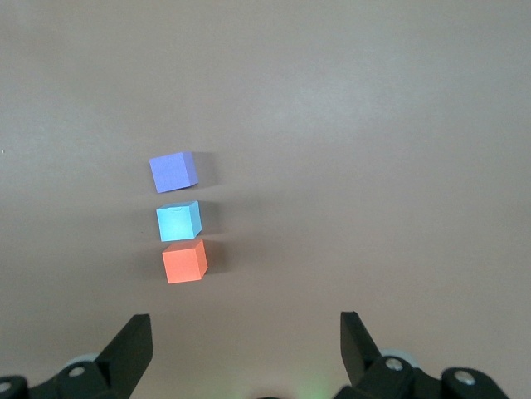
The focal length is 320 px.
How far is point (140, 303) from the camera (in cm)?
67.6
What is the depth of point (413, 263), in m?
0.63
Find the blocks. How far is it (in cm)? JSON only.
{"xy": [184, 263], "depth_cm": 58.9}
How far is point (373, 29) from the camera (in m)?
0.56
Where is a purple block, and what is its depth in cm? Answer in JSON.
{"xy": [172, 171], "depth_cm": 55.2}
